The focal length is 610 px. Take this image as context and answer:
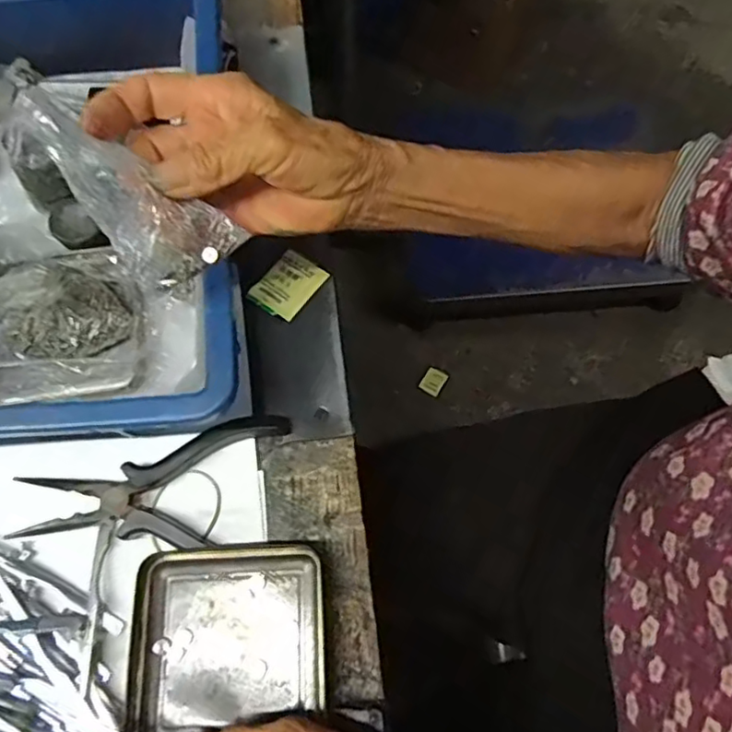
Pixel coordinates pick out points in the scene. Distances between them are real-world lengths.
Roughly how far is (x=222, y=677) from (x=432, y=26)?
1320 millimetres

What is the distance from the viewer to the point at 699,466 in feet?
0.989

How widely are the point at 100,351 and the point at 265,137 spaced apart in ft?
0.600

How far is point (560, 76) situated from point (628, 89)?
0.551 ft

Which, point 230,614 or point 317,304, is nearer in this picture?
point 230,614

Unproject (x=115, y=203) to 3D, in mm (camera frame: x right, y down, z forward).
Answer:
(-109, -71, 265)

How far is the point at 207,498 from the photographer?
1.164ft

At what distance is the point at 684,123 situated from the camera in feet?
4.671

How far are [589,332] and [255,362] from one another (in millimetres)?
874

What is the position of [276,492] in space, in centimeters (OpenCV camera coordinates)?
(-5.2, 7.4, 35.6)

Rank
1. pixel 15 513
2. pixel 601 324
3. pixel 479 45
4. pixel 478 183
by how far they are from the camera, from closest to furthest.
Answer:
pixel 478 183, pixel 15 513, pixel 601 324, pixel 479 45

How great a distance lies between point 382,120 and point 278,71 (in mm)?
758

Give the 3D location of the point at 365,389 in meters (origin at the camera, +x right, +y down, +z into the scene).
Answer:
(-0.001, 0.042, 1.093)

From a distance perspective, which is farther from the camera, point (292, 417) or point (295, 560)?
point (292, 417)

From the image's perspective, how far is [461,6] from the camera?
1.244m

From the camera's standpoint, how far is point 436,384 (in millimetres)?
1108

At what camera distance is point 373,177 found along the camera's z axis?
297mm

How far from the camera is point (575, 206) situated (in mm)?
339

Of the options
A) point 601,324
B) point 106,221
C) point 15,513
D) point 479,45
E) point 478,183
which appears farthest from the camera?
point 479,45

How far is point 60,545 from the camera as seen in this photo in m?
0.355

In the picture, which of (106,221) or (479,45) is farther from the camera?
(479,45)

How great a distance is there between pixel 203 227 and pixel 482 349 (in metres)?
0.905

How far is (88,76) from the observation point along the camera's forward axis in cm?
42.4
